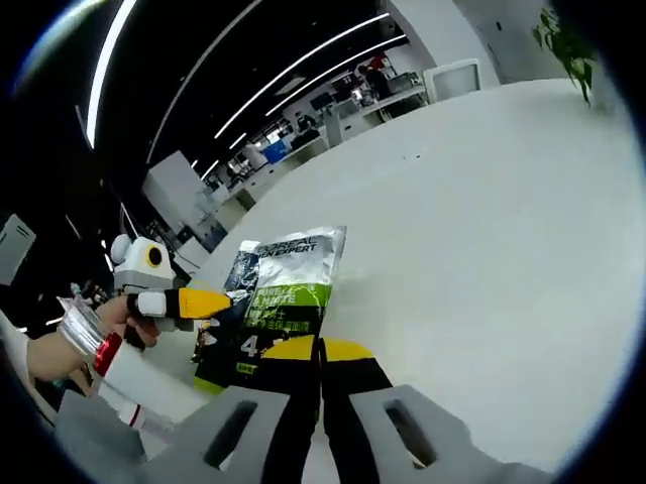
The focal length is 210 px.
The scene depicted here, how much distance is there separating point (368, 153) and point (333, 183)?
142 millimetres

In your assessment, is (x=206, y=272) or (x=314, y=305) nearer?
(x=314, y=305)

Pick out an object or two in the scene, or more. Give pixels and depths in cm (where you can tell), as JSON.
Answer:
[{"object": "skincare sachet", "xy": [288, 287], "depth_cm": 15.6}, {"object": "white bottle", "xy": [141, 388]}, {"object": "white table", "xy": [485, 222], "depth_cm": 15.0}]

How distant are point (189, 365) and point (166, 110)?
386.9 cm

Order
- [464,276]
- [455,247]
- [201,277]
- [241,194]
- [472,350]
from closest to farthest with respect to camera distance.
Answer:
[472,350] → [464,276] → [455,247] → [201,277] → [241,194]

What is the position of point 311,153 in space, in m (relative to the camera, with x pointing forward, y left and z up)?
(2.750, 0.115, 1.220)

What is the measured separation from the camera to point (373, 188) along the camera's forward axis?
0.337 metres

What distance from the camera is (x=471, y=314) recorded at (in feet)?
0.353

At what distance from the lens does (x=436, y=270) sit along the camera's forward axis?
0.152 meters

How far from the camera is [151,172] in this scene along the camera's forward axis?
3276 millimetres

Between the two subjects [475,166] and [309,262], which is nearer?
[309,262]

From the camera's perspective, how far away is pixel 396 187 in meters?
0.296

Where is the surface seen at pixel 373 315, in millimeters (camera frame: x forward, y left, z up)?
(158, -43, -57)

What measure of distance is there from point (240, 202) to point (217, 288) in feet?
11.808

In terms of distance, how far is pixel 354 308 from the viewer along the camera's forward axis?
0.175 metres

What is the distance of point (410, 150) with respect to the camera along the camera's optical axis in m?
0.376

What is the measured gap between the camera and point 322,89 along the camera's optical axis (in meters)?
4.576

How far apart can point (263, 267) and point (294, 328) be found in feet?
0.225
